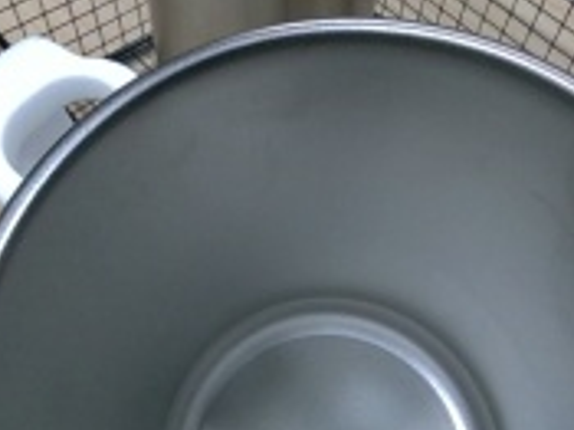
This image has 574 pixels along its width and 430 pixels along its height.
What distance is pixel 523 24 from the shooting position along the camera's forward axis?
427mm

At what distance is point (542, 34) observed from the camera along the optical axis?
0.421m

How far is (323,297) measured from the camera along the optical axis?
0.100m

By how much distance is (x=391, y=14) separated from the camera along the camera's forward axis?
43.1 cm

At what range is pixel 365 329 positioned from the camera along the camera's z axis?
10.0cm

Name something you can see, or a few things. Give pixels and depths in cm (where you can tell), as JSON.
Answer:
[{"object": "white handle", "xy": [24, 109]}, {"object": "mug", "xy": [369, 356], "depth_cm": 10.0}]

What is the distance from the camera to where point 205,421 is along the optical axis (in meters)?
0.098
